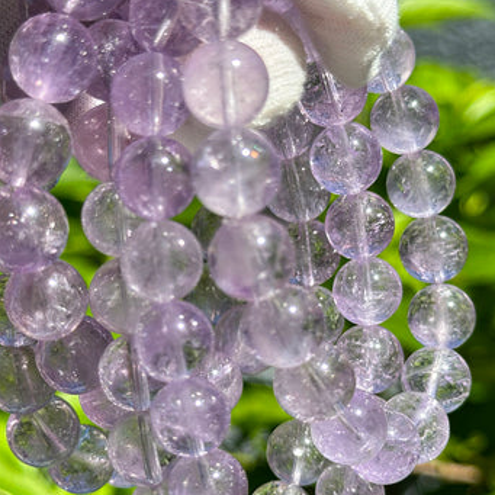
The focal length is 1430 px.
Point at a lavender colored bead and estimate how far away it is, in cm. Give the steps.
Pixel: (52, 57)
Endpoints: (32, 18), (71, 99)
Apparent span = √((71 − 32)² + (99 − 18)²) = 90 px
True span ≈ 1.2 cm
Distance from the camera = focal length × true span ÷ apparent span = 1430 × 1.2 ÷ 90 = 19.1 cm
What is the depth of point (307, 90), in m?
0.209
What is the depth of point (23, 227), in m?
0.187
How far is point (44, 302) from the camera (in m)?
0.194
